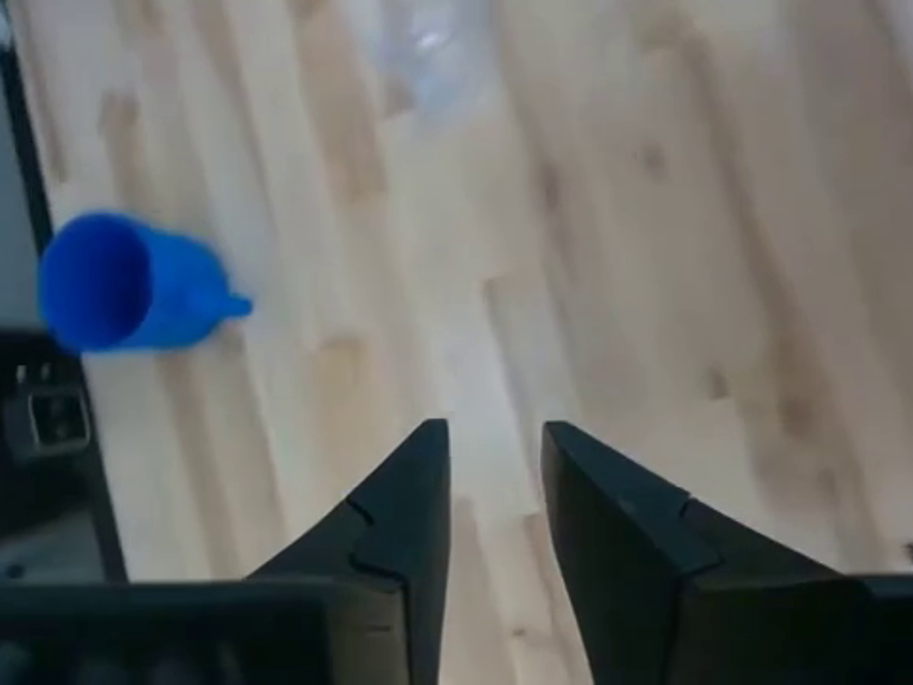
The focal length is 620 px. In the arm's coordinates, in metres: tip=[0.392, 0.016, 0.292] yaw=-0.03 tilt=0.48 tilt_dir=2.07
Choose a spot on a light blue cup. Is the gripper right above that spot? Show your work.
Light blue cup: pixel (126, 288)
Spot straight below the gripper: (586, 393)
Error right in the picture ~ -0.321 m
Error up in the picture ~ 0.073 m
Picture right, in the arm's axes = (cos(yaw), sin(yaw)) = (cos(-0.03), sin(-0.03)) = (1.000, -0.030)
Picture up, in the arm's axes = (-sin(yaw), cos(yaw)) = (0.030, 1.000)
Move = error right * picture right + error up * picture up = -0.321 * (1.000, -0.030) + 0.073 * (0.030, 1.000) = (-0.319, 0.083) m
Target = tip + move = (0.392, 0.016) + (-0.319, 0.083) = (0.073, 0.099) m
Length of the move = sqrt((-0.319)**2 + 0.083**2) = 0.330 m
Lined up (within 0.02 m)? 0.330 >= 0.02, so no
